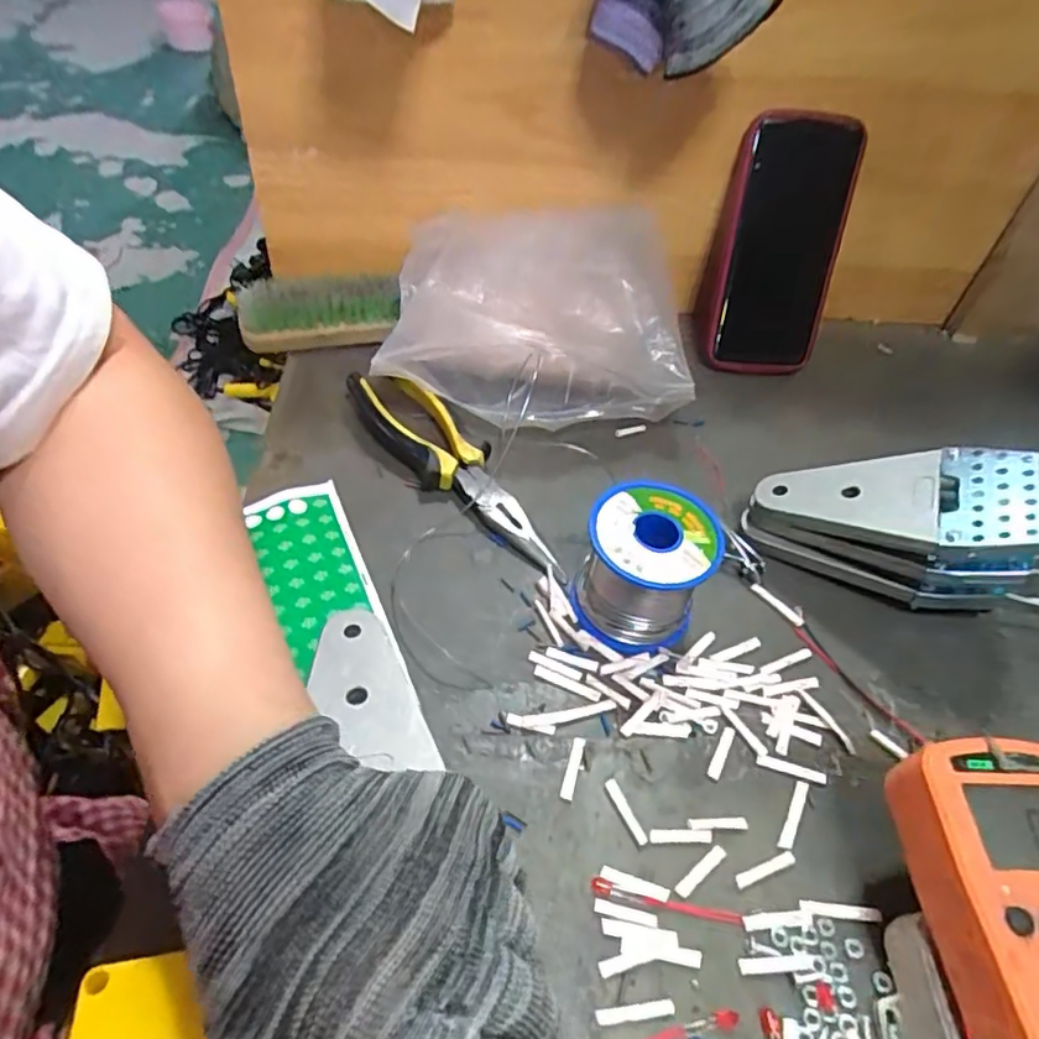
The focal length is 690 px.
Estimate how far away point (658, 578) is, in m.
0.329
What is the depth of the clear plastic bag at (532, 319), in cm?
48.9
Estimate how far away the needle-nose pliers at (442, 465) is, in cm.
42.2
